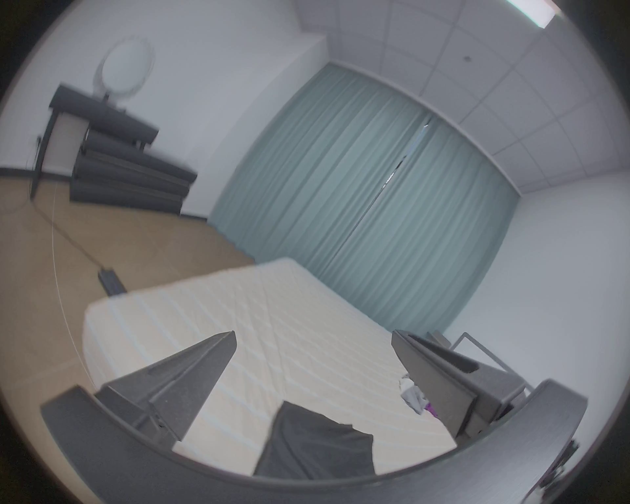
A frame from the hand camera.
(1) So how far away from us is the point at <180, 223> in this picture? Use meters. Round it.
Solution: about 1.5m
(2) Find the distance between the point at <285, 264> and the point at <180, 223>. Use meters. Round it.
Solution: about 1.3m
(3) Depth estimate for the point at <392, 145>, please. Use meters. Round it.
Solution: about 1.6m
(4) Let me know the depth of the point at <222, 250>. Use meters. Round it.
Solution: about 1.7m
(5) What's the camera's distance to the point at <304, 331>? Use meters. Round it.
Solution: about 0.7m
